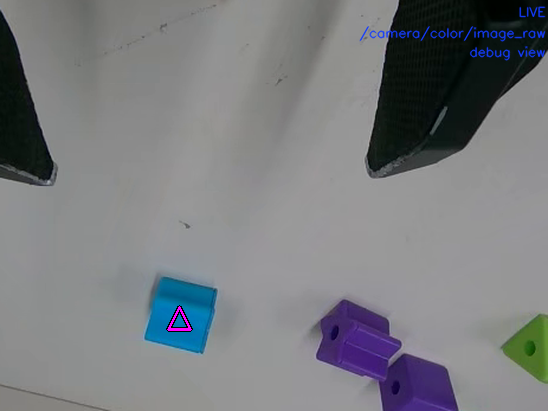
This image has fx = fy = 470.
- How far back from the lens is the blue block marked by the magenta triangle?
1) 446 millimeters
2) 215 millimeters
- 2
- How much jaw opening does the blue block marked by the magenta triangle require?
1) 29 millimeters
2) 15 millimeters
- 1
